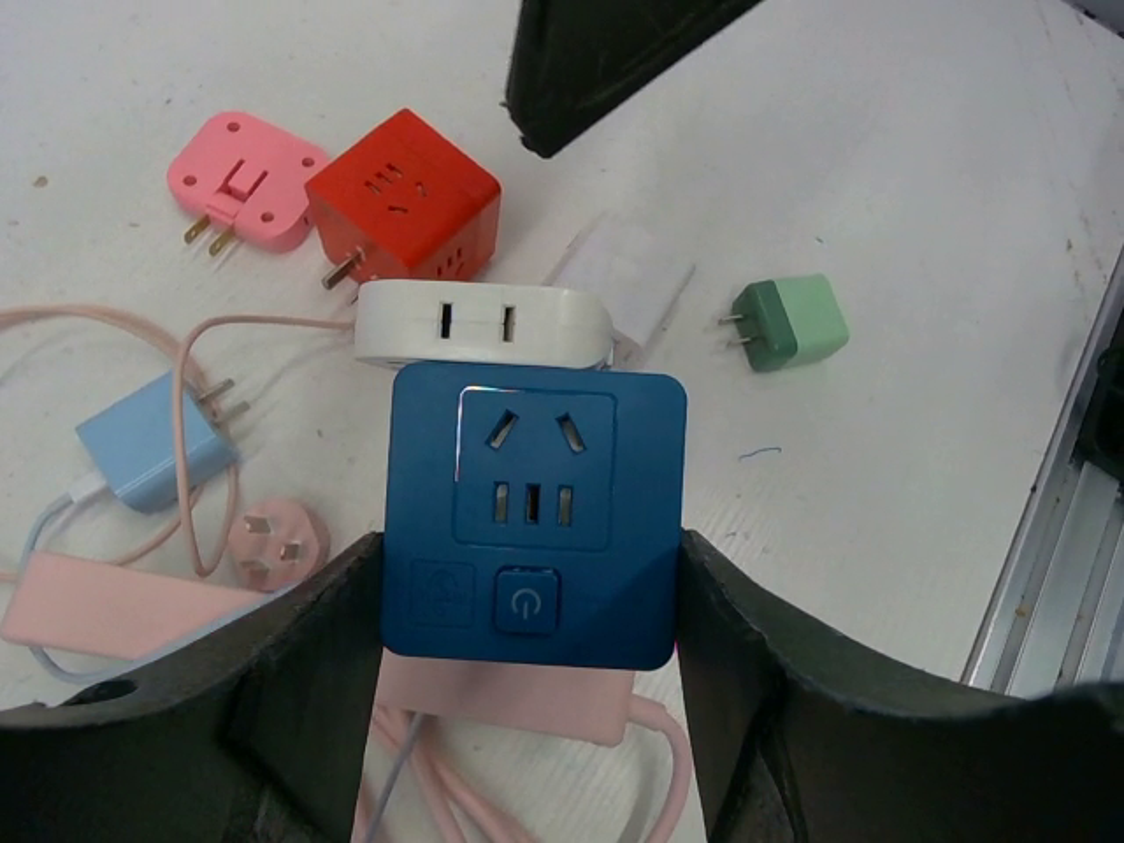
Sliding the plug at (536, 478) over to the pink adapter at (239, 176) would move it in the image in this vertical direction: up.
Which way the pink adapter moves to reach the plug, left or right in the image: right.
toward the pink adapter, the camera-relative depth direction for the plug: farther
